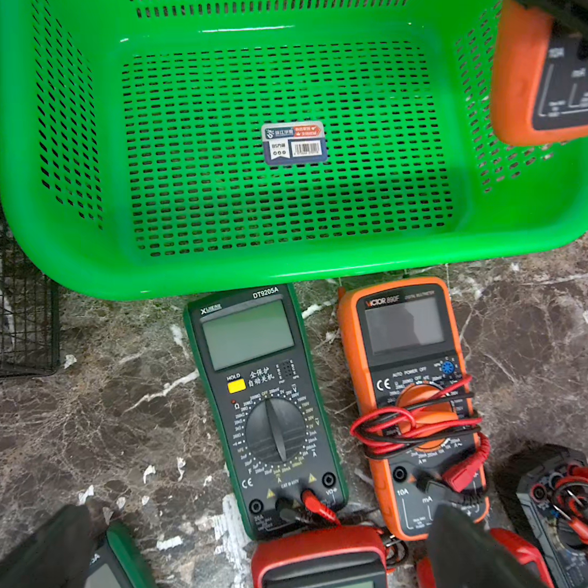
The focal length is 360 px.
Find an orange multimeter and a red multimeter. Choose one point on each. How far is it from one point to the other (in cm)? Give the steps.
Orange multimeter: pixel (425, 446), depth ≈ 25.4 cm
Red multimeter: pixel (318, 573), depth ≈ 22.6 cm
Gap in the image plane ≈ 10.4 cm
Depth gap = 25.4 − 22.6 = 2.8 cm
Straight-line distance = √(gap in the image plane² + depth gap²) = √(10.4² + 2.8²) = 10.8 cm
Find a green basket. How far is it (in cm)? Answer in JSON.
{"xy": [139, 90], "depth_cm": 30.5}
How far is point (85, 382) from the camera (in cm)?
28.0
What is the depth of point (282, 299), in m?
0.27
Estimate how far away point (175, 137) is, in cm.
30.4
